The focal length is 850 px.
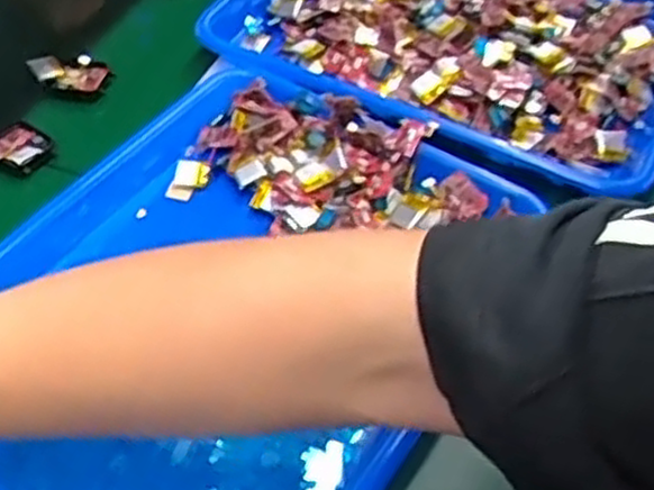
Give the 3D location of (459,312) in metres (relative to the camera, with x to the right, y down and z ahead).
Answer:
(0.044, 0.022, 0.286)

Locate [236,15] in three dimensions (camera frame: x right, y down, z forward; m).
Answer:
(-0.071, -0.180, 0.660)

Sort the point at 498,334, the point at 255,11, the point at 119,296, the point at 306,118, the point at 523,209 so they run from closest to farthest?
1. the point at 498,334
2. the point at 119,296
3. the point at 523,209
4. the point at 306,118
5. the point at 255,11

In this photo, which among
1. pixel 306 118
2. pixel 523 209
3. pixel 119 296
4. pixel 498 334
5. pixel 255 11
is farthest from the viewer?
pixel 255 11

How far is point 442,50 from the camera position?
0.596 metres

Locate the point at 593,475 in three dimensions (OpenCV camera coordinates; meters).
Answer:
(0.089, 0.077, 0.291)

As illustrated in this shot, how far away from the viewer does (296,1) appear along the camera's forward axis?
65.0cm

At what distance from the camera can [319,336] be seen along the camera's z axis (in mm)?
297

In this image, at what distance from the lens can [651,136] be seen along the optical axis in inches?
22.57

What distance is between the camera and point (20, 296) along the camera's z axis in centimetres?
31.6

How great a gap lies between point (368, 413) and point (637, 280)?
0.360ft

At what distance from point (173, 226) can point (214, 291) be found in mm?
222

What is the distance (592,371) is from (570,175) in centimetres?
28.2

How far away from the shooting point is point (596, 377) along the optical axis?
266 mm

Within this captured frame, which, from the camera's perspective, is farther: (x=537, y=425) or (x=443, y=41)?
(x=443, y=41)

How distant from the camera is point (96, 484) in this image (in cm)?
40.0

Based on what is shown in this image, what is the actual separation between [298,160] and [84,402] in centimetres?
24.9

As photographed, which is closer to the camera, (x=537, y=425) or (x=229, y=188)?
(x=537, y=425)

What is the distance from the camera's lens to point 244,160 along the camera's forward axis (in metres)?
0.534

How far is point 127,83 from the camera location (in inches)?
23.83

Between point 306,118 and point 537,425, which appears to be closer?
point 537,425

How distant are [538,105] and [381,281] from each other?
0.323 metres

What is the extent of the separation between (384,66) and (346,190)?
0.141m
